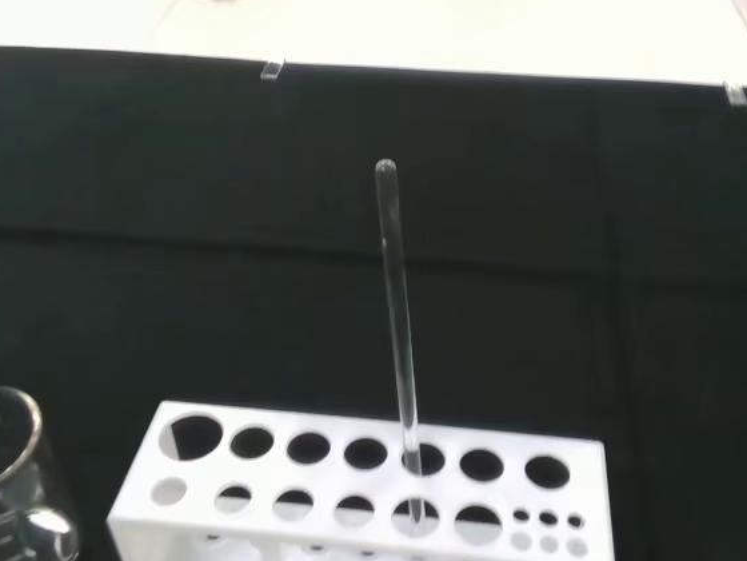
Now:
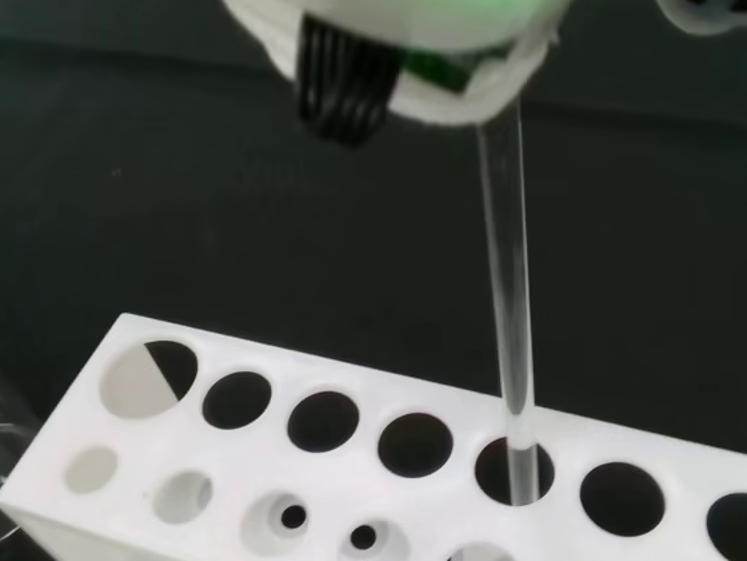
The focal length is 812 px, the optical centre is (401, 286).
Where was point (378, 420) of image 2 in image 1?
[341, 444]
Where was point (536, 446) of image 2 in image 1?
[434, 447]
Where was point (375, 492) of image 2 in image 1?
[348, 480]
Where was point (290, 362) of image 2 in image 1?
[280, 418]
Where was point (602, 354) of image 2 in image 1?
[455, 413]
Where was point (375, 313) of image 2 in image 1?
[301, 401]
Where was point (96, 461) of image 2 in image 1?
[170, 487]
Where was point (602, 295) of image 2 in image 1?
[450, 376]
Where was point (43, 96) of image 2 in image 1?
[2, 265]
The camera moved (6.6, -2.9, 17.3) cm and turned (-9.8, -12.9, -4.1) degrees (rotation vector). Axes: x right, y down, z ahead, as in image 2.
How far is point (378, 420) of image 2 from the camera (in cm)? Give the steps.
Same point in image 1: (341, 444)
Lens distortion: small
Corrected for the turn = (341, 444) rotated by (9.8, 12.9, 4.1) degrees = (518, 305)
Parallax in x = 518 − 378 = 140 px
Pixels from centre = 518 − 401 = 117 px
Depth = (focal length × move right − pixels from centre × move ahead) ÷ parallax = (812 × 6.6 − 117 × 17.3) ÷ 140 = (5359.2 − 2024.1) ÷ 140 = 3335.1 ÷ 140 = 23.8 cm
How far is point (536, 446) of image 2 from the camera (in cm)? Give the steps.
Same point in image 1: (434, 447)
Lens distortion: small
Corrected for the turn = (434, 447) rotated by (9.8, 12.9, 4.1) degrees = (613, 317)
Parallax in y = 317 − 446 = -129 px
Pixels from centre = 317 − 286 = 31 px
Depth = (focal length × move down − pixels from centre × move ahead) ÷ parallax = (812 × (-2.9) − 31 × 17.3) ÷ (-129) = (-2354.8 − 536.3) ÷ (-129) = -2891.1 ÷ (-129) = 22.4 cm
